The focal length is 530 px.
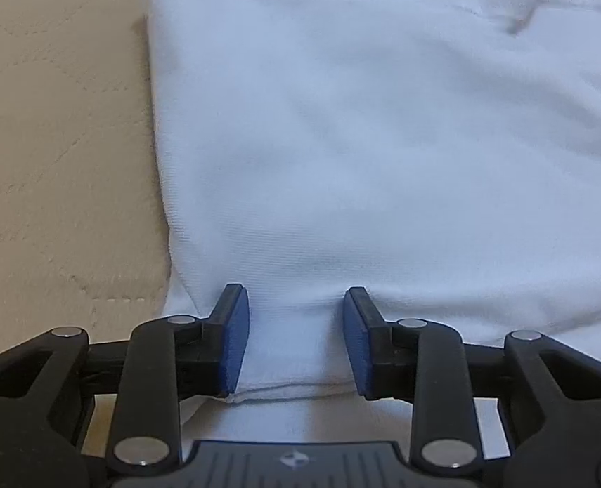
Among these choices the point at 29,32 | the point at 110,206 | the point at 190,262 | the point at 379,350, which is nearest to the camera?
the point at 379,350

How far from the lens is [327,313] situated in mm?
157

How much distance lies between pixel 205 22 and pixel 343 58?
0.055 meters

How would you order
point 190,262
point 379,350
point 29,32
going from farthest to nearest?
point 29,32
point 190,262
point 379,350

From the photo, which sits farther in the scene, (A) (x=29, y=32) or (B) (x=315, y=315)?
(A) (x=29, y=32)

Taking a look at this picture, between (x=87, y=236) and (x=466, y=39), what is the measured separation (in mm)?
168

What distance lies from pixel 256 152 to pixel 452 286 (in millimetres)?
78

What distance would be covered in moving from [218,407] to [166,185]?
7.5 cm

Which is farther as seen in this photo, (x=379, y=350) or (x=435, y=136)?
(x=435, y=136)

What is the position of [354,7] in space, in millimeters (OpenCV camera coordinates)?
(23, -97, 201)

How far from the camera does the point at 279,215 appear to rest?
0.540 ft

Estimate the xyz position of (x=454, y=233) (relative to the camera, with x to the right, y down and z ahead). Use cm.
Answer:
(5.2, -0.3, 17.5)

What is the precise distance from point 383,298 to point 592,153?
0.396 ft

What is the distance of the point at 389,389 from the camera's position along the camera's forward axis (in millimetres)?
105

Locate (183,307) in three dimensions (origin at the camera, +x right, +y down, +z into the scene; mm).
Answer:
(-35, 19, 155)

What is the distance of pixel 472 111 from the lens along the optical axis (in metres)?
0.195

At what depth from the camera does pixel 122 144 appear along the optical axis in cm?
19.3

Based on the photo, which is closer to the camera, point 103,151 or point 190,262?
point 190,262

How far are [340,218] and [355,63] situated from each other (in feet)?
0.216

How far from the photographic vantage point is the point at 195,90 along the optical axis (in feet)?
0.574

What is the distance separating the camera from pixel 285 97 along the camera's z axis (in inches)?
7.19

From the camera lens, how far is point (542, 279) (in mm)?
171

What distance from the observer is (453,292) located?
6.44 inches
